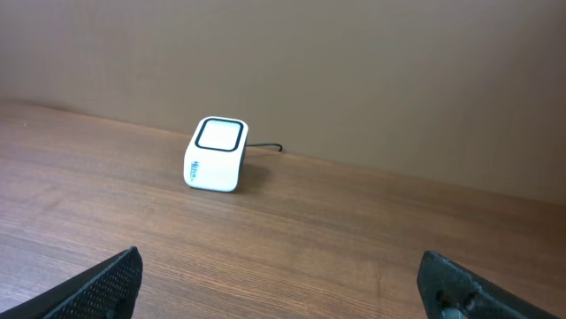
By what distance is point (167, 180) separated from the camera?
48.4cm

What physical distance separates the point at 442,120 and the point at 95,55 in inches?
29.81

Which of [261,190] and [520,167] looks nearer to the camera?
[261,190]

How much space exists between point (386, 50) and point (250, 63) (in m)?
0.260

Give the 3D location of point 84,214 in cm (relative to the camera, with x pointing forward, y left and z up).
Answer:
(38.1, 26.2, -7.5)

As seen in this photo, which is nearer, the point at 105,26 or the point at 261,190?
the point at 261,190

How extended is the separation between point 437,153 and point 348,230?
29.7cm

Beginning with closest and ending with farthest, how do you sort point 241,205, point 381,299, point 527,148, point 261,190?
point 381,299 < point 241,205 < point 261,190 < point 527,148

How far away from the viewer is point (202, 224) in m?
0.393

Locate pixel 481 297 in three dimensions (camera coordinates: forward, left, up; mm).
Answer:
(66, -47, -32)

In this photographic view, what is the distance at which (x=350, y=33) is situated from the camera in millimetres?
522

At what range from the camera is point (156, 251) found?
0.340 m

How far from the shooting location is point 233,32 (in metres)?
0.563

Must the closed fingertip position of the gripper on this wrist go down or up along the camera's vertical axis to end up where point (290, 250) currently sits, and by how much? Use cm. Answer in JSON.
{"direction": "down", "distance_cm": 8.3}

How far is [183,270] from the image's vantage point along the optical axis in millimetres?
319

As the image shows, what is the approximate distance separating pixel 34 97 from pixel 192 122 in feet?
1.428

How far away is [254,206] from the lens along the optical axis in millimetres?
449

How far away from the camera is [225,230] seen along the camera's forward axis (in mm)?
388

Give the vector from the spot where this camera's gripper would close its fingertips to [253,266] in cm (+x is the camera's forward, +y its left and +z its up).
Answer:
(24.3, 3.1, -9.2)

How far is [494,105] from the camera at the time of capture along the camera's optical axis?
0.522m

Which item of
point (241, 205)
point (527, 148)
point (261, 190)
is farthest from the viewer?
point (527, 148)

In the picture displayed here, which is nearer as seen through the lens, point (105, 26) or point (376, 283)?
point (376, 283)

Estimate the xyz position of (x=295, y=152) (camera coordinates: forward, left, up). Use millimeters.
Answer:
(643, -35, 13)

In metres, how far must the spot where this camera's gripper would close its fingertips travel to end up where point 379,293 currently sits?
0.280

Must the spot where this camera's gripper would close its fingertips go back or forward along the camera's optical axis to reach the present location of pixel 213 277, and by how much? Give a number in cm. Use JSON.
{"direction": "forward", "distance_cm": 22.1}

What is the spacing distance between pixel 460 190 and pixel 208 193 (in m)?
0.497

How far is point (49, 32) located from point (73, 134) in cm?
25.4
